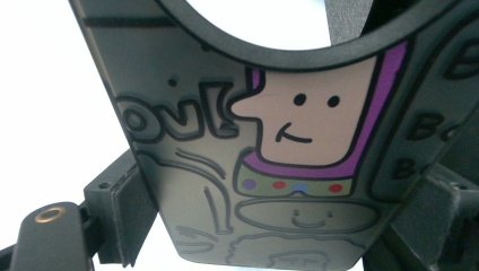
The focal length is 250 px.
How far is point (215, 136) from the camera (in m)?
0.054
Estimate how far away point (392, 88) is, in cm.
4.4
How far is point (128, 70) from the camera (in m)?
0.046
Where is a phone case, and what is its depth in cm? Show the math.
Pixel: (288, 140)
Opposite edges: (125, 134), (455, 134)
Span in the image = 455 − 125 = 330 px
Physical span ≈ 7.1 cm
Distance from the camera = focal length × physical span ÷ span in the image = 250 × 7.1 ÷ 330 = 5.4 cm
